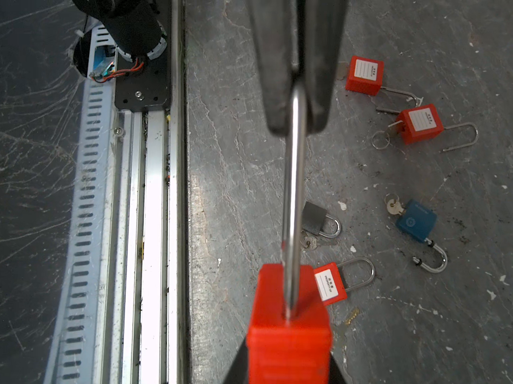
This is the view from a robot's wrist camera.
> Hey, can you tell whether the yellowish key near column 352, row 315 is left or right of the gripper in this picture?
right
> Tell me: right or left, which direction moves the gripper toward the labelled lock near column 330, row 287?
right
> keeping the gripper still, which horizontal direction in the frame should the blue lock near column 416, row 219 go to line up with it?
left
> The blue lock near column 416, row 219 is the goal: which vertical direction on screen gets the red lock near column 289, row 349 there?
up
> The red lock near column 289, row 349 is fixed in place; which horizontal direction should the blue lock near column 416, row 219 be shifted to reach it?
left
> Answer with one object name: which is farther from the gripper's fingertips, the silver shackle near column 295, row 182 or the grey lock near column 314, row 218?
grey lock
> in the photo, does the silver shackle near column 295, row 182 have to go down or up to get to the labelled lock near column 330, row 287?
down
